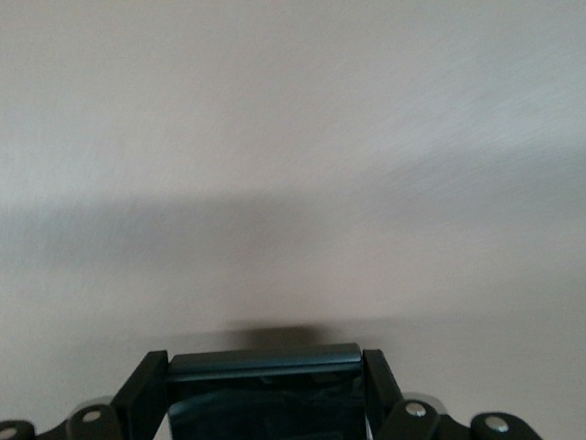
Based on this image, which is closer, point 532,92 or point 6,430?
point 6,430

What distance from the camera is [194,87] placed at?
0.17m

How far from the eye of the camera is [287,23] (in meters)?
0.17

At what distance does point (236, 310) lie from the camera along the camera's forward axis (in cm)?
18.1

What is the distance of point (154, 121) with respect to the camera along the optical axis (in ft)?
0.58

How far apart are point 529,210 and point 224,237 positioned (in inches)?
5.19

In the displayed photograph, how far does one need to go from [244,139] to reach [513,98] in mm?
115

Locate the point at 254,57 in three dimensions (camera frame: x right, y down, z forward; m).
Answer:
(-0.016, -0.069, 0.171)

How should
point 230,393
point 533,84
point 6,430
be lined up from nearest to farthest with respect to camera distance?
point 6,430 < point 230,393 < point 533,84

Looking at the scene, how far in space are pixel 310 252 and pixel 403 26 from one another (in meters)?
0.10

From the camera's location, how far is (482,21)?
0.539 feet

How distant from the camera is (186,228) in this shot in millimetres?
179

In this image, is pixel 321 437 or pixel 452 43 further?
pixel 452 43

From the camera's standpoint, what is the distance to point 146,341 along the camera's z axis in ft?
0.60

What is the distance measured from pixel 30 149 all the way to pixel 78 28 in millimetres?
58

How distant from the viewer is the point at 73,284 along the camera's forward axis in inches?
7.24

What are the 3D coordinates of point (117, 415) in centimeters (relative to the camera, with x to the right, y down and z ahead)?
(-5.0, 5.6, 11.4)

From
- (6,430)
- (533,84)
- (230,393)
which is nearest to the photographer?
(6,430)

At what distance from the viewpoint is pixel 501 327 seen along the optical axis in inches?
6.89

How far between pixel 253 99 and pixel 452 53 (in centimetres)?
8.6

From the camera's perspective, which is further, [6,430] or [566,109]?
[566,109]

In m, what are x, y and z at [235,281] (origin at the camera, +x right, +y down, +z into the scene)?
(-0.025, 0.028, 0.180)

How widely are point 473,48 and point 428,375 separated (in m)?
0.14
